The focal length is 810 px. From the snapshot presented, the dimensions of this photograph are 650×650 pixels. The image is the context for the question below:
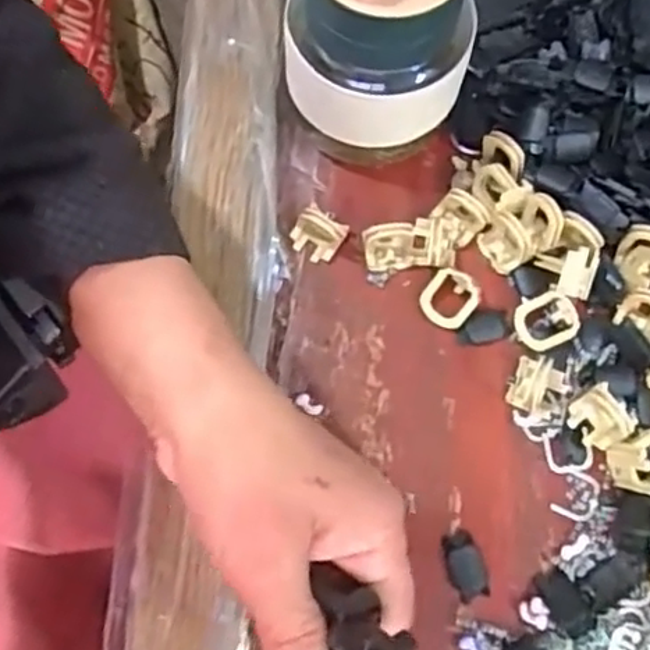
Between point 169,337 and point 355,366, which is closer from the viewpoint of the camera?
point 169,337

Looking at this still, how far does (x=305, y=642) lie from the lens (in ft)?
0.843

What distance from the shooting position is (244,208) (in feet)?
1.149

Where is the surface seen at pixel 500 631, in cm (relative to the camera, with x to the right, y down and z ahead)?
(6.6, 11.4, 31.8)

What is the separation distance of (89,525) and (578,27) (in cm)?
32.4

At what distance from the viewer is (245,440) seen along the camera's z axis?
249 millimetres

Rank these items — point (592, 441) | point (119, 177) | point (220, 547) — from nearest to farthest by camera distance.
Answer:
point (220, 547)
point (119, 177)
point (592, 441)

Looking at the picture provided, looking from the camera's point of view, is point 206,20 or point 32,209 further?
point 206,20

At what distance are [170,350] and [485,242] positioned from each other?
0.166 meters

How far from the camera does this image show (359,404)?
0.346 metres

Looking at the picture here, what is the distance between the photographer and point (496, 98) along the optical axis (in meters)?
0.363

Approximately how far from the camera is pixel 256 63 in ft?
1.225

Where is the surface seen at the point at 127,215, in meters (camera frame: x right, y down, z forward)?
(-0.065, -0.037, 0.264)

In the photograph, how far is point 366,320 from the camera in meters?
0.353

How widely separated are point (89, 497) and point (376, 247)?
0.180 meters

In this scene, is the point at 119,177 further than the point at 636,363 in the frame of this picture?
No

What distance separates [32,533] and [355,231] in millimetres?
192

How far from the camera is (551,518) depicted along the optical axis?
0.332 m

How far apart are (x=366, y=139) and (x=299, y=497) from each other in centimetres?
16.1

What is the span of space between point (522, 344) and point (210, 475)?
160 millimetres

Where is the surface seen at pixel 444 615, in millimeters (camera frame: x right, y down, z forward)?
(46, 110, 323)

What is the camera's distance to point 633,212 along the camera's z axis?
0.343m

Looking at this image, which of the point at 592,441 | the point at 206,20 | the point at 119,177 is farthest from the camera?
the point at 206,20
